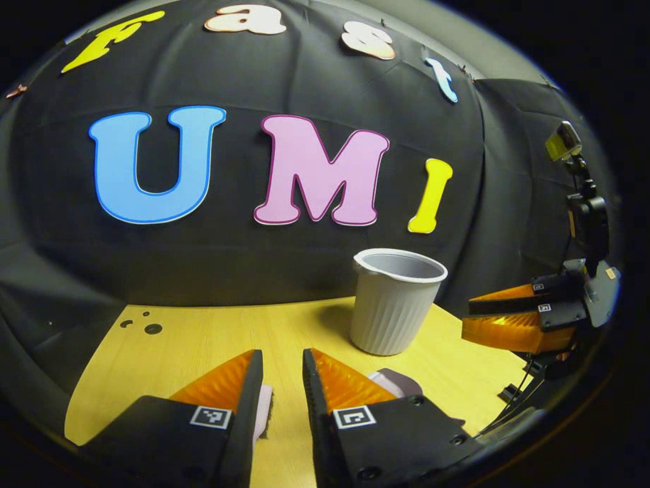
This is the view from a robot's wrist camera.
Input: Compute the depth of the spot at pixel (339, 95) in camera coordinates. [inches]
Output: 15.5in
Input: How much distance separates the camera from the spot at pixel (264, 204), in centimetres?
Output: 43.5cm
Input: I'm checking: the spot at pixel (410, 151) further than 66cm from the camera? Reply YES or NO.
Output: NO
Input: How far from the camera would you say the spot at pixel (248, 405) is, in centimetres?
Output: 7.1cm
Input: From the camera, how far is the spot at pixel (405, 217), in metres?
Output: 0.586m
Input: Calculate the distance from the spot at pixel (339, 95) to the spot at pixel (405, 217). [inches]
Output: 15.0in
